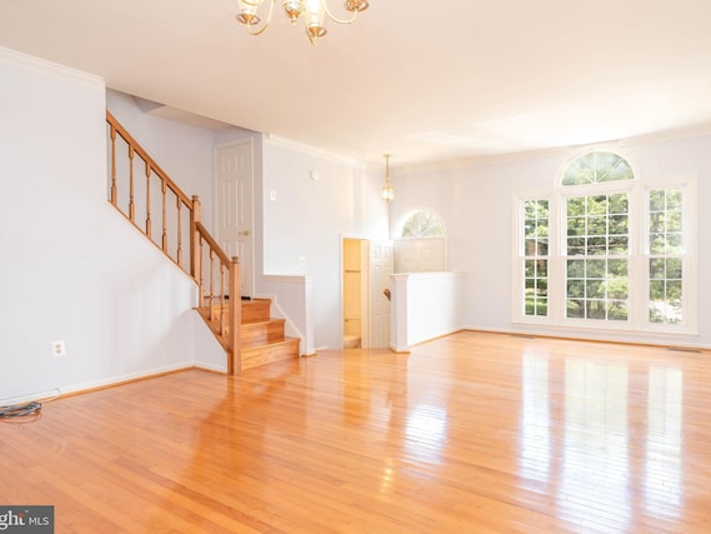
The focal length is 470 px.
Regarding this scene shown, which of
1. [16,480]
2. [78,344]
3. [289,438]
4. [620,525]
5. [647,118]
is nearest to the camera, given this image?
[620,525]

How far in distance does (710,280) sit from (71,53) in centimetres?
739

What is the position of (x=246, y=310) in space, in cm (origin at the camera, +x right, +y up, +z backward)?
(-134, -54, -580)

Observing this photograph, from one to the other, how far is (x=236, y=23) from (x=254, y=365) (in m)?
3.42

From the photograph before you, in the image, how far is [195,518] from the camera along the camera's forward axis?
2.15 meters

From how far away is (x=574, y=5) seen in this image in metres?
3.06

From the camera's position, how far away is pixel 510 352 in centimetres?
595

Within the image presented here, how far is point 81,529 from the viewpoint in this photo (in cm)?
207

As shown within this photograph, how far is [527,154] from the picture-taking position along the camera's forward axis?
714cm

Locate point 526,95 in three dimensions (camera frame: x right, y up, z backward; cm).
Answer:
(174, 174, -471)

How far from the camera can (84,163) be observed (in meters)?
4.33

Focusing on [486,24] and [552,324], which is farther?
[552,324]

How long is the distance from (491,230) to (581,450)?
16.5ft

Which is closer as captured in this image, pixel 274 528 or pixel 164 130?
pixel 274 528

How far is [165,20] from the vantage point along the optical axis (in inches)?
130

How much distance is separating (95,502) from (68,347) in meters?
2.32

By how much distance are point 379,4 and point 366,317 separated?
18.1ft

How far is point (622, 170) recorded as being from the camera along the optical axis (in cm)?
648

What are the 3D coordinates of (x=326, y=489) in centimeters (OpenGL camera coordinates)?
(-15, -114, -241)

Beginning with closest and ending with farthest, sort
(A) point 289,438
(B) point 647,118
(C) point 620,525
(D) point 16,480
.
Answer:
(C) point 620,525 → (D) point 16,480 → (A) point 289,438 → (B) point 647,118

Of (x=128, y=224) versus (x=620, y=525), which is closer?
(x=620, y=525)

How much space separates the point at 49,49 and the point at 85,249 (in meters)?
1.66

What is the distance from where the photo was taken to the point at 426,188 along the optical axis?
8.15 metres
